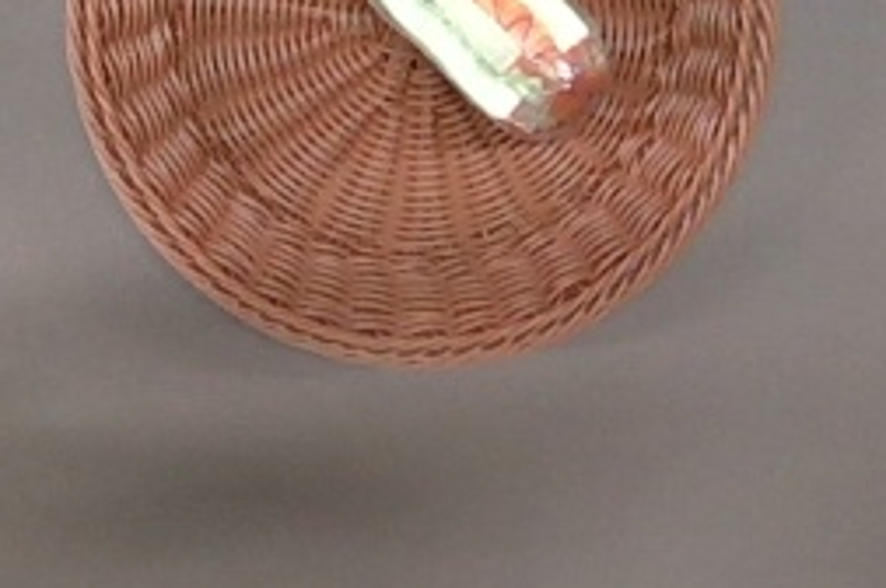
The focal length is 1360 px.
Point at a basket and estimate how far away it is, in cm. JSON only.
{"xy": [211, 127], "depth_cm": 61.3}
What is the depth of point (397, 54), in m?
0.605
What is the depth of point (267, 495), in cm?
67.7
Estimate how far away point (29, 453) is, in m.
0.672
